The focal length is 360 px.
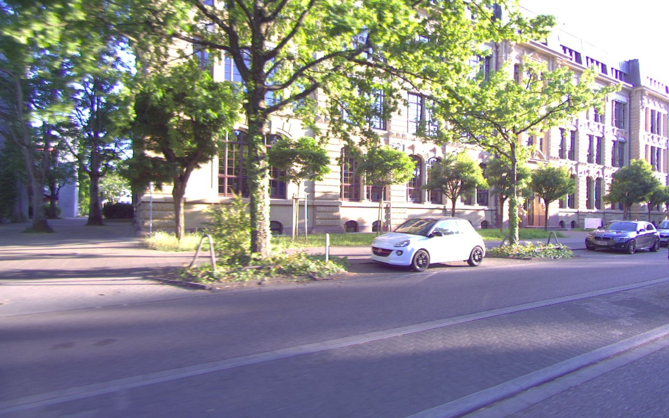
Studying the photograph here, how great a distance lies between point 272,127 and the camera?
2035 centimetres

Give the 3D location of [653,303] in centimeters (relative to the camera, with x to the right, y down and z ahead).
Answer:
(526, 150, 585)

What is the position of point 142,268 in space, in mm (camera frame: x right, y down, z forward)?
(-4723, 1412, 8995)

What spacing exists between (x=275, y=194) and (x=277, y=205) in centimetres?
73

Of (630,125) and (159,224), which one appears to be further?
(630,125)

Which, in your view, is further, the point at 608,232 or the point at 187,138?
the point at 608,232

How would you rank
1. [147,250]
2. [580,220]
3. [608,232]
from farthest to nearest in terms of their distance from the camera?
[580,220]
[608,232]
[147,250]

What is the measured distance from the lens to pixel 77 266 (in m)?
9.14

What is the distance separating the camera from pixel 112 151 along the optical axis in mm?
32623

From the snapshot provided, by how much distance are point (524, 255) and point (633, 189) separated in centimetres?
2567

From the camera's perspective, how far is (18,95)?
769 inches

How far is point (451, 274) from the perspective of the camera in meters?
9.18

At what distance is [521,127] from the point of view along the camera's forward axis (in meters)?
15.8

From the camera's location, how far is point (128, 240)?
14.7m

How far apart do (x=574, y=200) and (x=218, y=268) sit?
41.5 metres

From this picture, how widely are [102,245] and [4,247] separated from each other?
313cm

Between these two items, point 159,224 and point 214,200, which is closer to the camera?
point 159,224

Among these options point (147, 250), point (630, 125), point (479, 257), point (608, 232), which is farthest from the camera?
point (630, 125)

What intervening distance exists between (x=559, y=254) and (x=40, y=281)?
15.7 metres

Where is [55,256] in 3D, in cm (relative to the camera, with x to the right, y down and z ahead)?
(-813, 132, 1068)

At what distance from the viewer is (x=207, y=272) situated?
7695mm

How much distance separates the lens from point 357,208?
24272 mm

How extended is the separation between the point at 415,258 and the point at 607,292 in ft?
14.0
